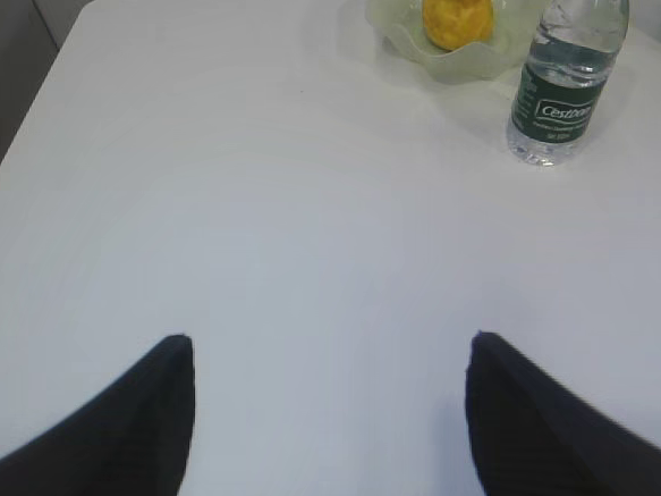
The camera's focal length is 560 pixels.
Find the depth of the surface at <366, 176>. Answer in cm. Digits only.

46.8

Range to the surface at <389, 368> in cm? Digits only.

36.4

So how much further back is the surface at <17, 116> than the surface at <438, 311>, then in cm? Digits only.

81.2

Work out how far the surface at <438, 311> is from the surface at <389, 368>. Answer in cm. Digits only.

5.5

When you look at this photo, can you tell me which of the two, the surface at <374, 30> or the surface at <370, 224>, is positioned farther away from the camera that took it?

surface at <374, 30>

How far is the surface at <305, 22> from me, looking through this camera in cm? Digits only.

61.2

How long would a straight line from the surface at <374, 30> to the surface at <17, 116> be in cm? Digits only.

94.7

